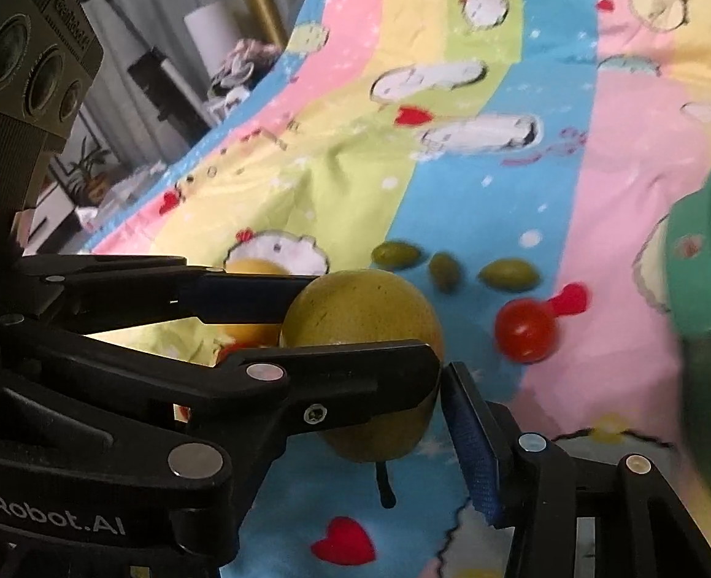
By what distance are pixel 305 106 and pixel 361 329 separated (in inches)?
17.98

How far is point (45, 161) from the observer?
8.8 centimetres

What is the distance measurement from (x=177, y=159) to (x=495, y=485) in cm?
198.9

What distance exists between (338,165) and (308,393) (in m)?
0.27

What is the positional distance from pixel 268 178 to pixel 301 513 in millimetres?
280

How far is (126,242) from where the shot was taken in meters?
0.37

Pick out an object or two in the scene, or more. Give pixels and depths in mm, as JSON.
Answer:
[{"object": "tomato", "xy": [521, 334], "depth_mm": 159}, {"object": "big fruit", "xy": [359, 319], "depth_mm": 102}]

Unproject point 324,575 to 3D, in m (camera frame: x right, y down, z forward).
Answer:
(-0.012, 0.110, 0.114)

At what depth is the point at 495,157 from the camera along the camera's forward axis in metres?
0.25

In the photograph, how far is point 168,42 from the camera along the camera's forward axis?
3.913ft

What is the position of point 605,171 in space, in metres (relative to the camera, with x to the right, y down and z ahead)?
(0.167, -0.076, 0.203)

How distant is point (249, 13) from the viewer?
1.03m

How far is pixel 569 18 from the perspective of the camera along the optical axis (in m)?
0.37

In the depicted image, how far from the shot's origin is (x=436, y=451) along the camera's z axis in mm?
156

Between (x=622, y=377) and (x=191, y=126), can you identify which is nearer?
(x=622, y=377)

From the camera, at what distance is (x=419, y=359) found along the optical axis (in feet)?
0.28

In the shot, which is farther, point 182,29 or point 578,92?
point 182,29

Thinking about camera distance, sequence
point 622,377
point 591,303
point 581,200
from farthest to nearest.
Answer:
point 581,200 > point 591,303 > point 622,377
